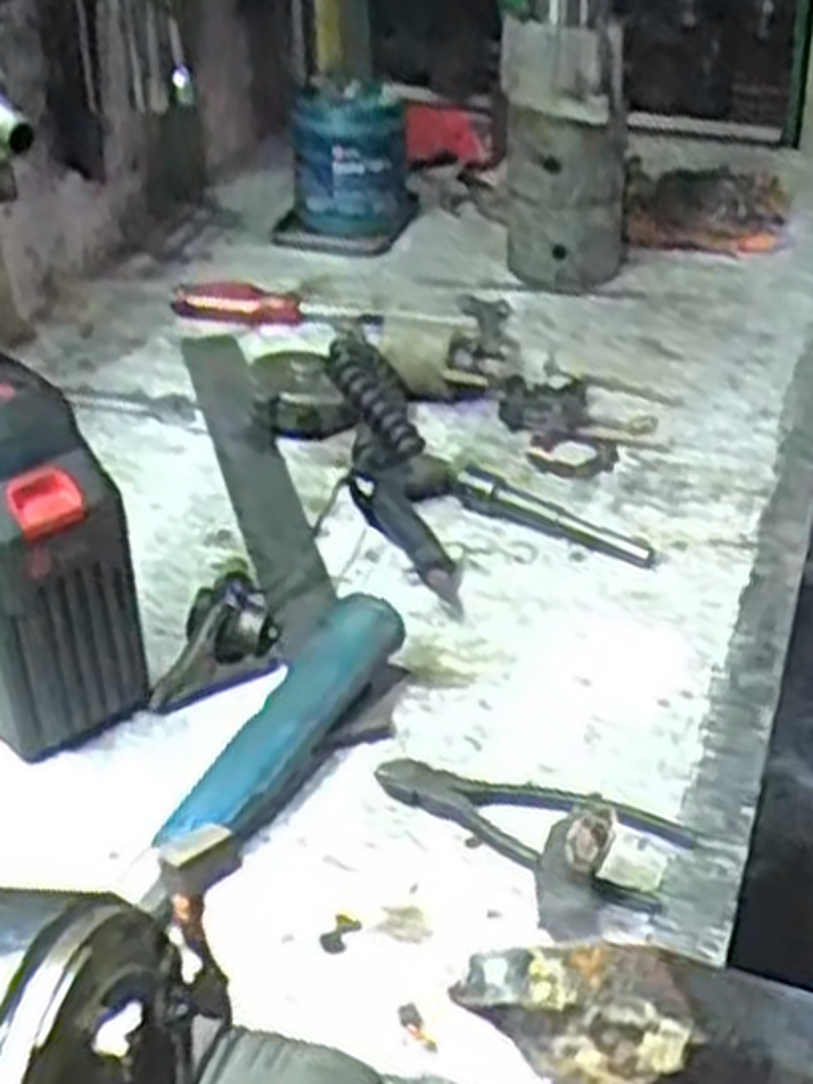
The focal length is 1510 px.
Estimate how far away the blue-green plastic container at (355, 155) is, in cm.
120.1
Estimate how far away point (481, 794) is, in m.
0.689
